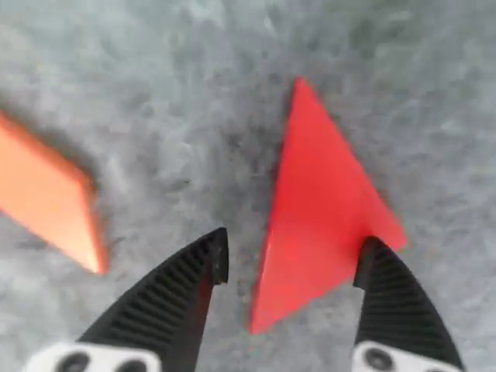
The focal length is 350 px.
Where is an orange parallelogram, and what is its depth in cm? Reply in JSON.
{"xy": [55, 191], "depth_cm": 11.5}
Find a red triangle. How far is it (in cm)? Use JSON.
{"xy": [322, 225], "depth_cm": 12.1}
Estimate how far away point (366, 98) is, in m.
0.112
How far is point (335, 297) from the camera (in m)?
0.137
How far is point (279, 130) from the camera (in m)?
0.115
